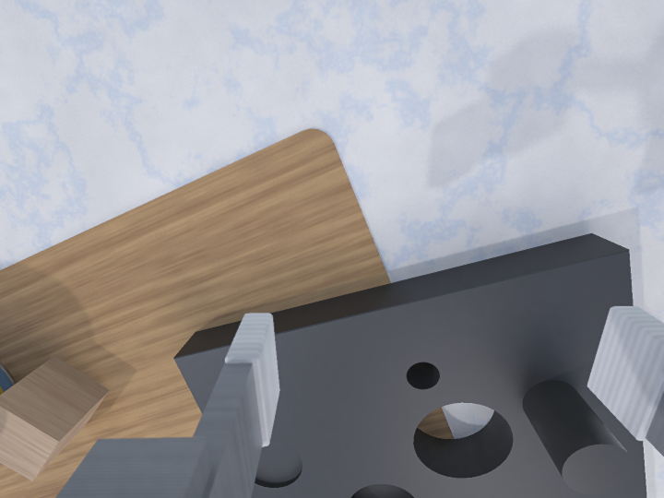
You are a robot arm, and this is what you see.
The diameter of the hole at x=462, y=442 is 50 millimetres.
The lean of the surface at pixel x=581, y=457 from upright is 90°.
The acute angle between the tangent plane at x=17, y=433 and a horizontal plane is 0°.
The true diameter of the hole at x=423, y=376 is 16 millimetres.
